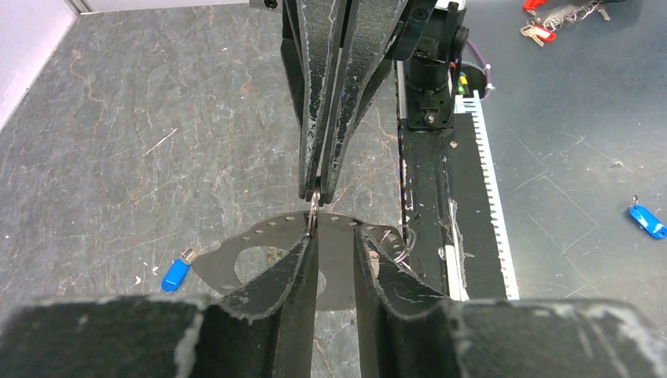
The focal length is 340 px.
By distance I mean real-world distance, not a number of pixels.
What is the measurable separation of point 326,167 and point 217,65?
0.615m

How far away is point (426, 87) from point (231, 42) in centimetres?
39.9

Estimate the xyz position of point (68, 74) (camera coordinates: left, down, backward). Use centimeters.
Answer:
(53.5, -22.9, -66.7)

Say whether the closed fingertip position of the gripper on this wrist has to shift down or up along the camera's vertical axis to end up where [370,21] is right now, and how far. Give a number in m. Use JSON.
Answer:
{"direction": "up", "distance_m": 0.071}

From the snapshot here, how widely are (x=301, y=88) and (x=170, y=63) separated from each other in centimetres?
64.1

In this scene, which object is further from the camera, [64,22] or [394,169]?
[64,22]

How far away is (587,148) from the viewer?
1.592 ft

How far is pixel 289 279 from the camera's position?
0.293 ft

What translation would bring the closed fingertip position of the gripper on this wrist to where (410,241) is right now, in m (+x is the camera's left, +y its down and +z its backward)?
(-0.096, 0.048, -0.293)

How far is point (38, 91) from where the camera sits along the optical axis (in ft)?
2.131

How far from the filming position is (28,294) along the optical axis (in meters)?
0.451

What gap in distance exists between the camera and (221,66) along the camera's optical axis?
0.639 meters

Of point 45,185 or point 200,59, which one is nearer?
point 45,185

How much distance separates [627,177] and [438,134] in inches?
10.13

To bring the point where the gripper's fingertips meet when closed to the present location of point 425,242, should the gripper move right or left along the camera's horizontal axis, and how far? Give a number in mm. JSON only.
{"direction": "right", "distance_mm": 113}

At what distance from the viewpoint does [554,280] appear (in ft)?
1.316

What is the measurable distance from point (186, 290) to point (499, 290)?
15.30 inches

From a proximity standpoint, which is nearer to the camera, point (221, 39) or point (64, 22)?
point (221, 39)

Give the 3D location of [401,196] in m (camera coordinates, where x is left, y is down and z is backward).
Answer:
(-0.088, 0.009, -0.480)

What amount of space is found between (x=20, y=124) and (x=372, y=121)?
0.633 metres

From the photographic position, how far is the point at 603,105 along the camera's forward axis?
520mm

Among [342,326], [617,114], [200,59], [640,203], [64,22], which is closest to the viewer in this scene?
[342,326]

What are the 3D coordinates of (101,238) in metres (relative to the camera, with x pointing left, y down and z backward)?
(0.341, 0.069, -0.483)

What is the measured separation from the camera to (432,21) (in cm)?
43.9

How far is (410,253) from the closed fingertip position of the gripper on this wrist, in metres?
0.308

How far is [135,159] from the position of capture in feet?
1.798

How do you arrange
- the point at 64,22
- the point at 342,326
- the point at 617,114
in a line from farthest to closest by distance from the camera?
the point at 64,22
the point at 617,114
the point at 342,326
